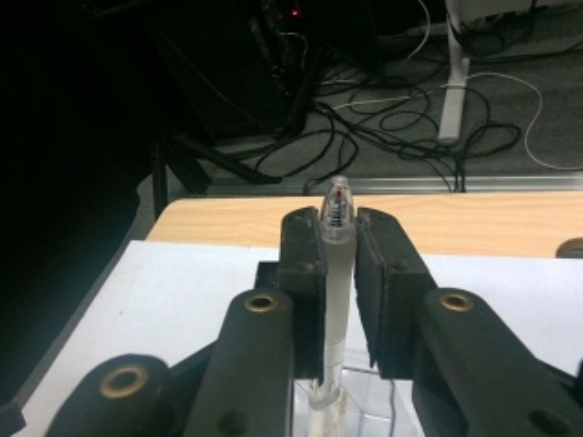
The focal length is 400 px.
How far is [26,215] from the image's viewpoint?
3.766 feet

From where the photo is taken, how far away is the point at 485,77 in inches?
58.95

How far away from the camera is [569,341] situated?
0.957 feet

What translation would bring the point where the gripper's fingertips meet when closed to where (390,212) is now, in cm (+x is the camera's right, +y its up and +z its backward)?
(10.5, 1.4, -35.1)

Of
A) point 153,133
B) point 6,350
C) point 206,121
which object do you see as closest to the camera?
point 6,350

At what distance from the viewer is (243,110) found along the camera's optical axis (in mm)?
1573

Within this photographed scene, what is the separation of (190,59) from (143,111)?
0.837 ft

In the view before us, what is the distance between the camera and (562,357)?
0.942ft

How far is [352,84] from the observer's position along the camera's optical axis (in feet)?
5.89

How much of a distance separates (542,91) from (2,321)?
1.83 m

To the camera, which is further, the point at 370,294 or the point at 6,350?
the point at 6,350

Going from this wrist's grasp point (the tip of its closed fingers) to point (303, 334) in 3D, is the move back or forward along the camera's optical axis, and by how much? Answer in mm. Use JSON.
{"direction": "back", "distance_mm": 33}

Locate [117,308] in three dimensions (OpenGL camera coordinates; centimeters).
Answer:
(-21.6, -11.2, -49.6)

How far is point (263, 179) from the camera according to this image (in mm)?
1535

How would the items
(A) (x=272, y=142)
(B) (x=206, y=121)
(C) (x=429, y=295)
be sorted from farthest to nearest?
1. (A) (x=272, y=142)
2. (B) (x=206, y=121)
3. (C) (x=429, y=295)

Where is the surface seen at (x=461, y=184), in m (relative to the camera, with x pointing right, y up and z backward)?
(0.531, 0.105, -1.218)

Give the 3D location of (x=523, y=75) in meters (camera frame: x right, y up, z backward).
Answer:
(0.859, 0.529, -1.432)

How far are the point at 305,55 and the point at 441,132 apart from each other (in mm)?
826

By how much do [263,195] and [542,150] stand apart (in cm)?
94.7

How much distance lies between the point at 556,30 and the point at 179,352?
182.5cm

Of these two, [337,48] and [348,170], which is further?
[337,48]

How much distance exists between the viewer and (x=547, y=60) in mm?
1439

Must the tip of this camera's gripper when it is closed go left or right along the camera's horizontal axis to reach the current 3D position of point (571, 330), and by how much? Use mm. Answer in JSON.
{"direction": "right", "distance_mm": 202}

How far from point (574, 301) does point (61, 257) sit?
4.368ft

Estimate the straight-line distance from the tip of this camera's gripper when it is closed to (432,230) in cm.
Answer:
34.3

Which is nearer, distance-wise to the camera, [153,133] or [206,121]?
[153,133]

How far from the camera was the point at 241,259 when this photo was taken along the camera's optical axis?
472mm
